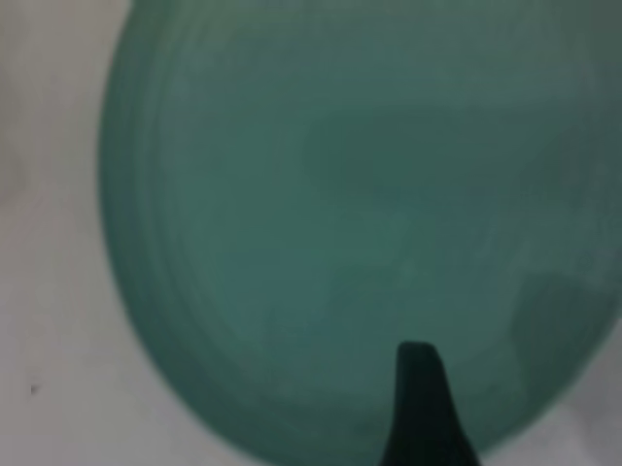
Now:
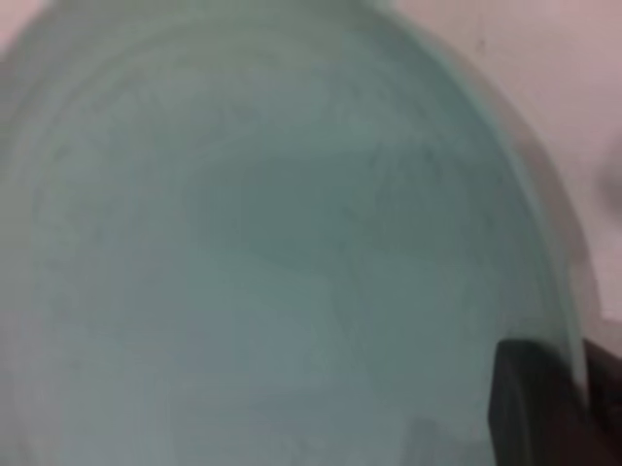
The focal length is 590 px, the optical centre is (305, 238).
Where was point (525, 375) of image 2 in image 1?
on the gripper
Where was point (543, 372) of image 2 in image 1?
on the gripper
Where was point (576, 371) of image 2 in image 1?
on the gripper
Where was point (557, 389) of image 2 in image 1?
on the gripper
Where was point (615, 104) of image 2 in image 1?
out of view
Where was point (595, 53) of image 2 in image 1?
out of view
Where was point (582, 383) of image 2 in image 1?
on the gripper
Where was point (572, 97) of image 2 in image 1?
out of view
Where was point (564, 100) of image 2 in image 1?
out of view
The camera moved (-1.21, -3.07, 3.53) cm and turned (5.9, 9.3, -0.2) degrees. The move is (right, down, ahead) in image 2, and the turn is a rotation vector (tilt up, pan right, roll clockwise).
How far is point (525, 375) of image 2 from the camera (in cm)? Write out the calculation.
Same point in image 1: it moves with the camera, so can't triangulate
Depth by eye ~ 10.8 cm
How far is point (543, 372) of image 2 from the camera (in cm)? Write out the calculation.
Same point in image 1: it moves with the camera, so can't triangulate
Depth by eye ~ 10.8 cm
